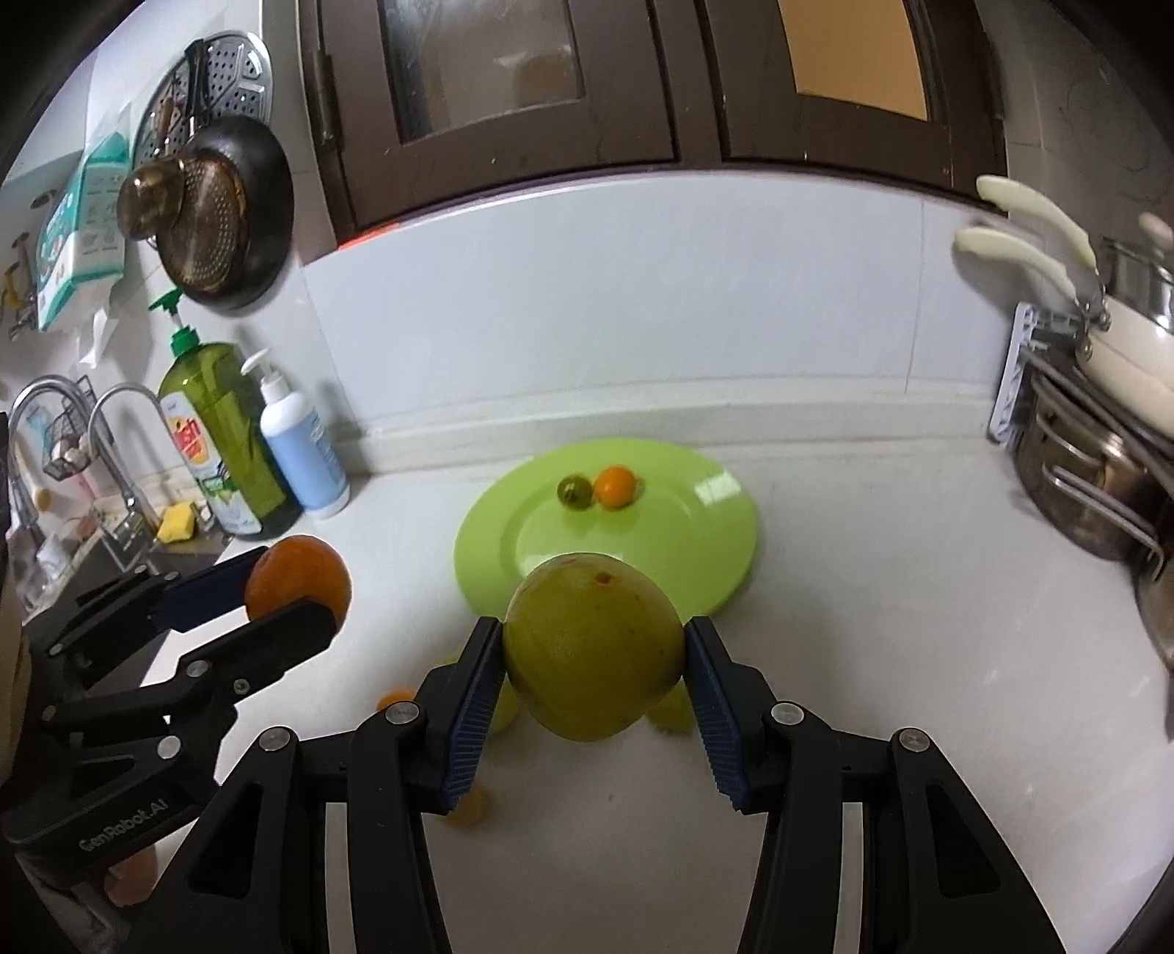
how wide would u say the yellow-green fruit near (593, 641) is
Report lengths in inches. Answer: 1.7 in.
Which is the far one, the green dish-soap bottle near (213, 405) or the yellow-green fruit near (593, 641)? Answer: The green dish-soap bottle.
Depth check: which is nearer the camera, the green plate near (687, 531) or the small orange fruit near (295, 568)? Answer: The small orange fruit.
